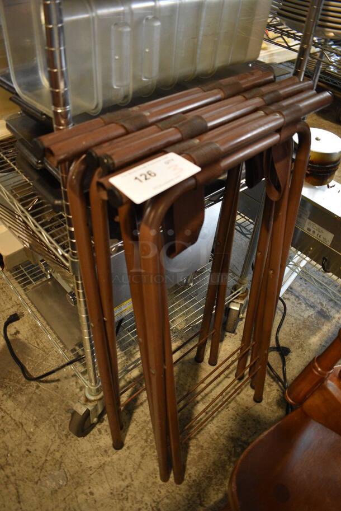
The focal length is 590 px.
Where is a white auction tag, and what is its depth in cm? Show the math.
Pixel: (154, 177)
Opposite edges: (117, 187), (194, 164)
Apparent size = √((194 − 117)² + (187 − 164)²) = 80 px
Real size ≈ 13.7 cm
Distance from the camera = focal length × real size ÷ apparent size = 590 × 13.7 ÷ 80 = 101.0 cm
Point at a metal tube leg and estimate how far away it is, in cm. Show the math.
Pixel: (94, 300)
Opposite edges: (72, 168), (119, 448)
Apparent size = √((119 − 72)² + (448 − 168)²) = 284 px
Real size ≈ 60.4 cm
Distance from the camera = focal length × real size ÷ apparent size = 590 × 60.4 ÷ 284 = 125.5 cm
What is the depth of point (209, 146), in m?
1.064
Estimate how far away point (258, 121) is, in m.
1.152
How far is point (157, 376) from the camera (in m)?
1.263
